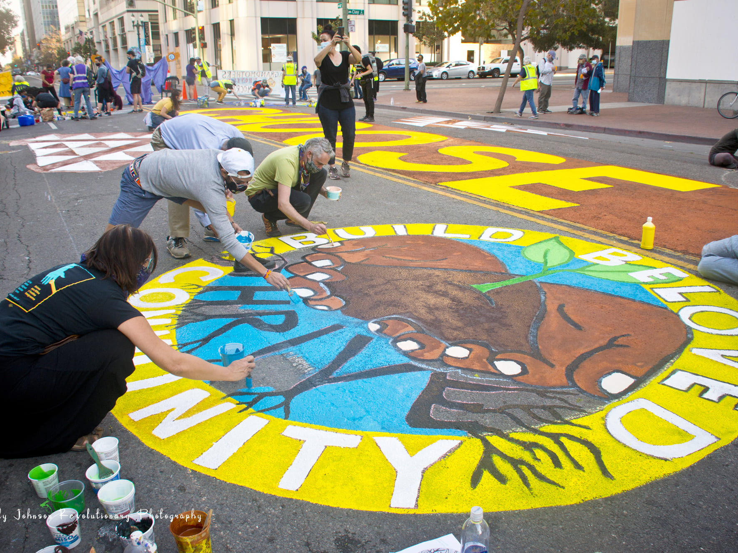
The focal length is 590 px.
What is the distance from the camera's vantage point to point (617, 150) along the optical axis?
11393 millimetres

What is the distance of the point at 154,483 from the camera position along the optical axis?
262 cm

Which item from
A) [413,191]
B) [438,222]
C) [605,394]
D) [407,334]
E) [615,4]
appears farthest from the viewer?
[615,4]

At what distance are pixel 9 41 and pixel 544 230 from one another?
244ft

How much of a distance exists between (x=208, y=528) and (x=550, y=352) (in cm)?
236

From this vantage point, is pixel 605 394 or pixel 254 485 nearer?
pixel 254 485

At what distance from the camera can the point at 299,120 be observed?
16866 millimetres

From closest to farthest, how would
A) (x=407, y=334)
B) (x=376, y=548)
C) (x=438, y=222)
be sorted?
(x=376, y=548) < (x=407, y=334) < (x=438, y=222)

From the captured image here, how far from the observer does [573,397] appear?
3203mm

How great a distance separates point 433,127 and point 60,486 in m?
13.8

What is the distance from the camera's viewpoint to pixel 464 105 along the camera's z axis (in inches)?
833

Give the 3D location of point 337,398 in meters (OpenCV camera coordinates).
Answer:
(-0.17, 0.67, 3.21)

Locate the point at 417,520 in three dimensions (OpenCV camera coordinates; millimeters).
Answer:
(195, 987, 2368)

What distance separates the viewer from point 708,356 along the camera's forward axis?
11.9 feet

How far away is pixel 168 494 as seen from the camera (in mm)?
2545

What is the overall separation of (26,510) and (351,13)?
2651 centimetres

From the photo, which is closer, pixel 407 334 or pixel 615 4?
pixel 407 334

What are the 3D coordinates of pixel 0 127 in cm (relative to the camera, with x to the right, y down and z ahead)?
(-927, -375, 1494)

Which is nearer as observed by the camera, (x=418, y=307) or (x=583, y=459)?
(x=583, y=459)

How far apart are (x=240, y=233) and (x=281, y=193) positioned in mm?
750

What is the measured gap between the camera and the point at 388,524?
2.36m

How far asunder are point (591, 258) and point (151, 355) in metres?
4.09

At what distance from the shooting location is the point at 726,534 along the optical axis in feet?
7.44
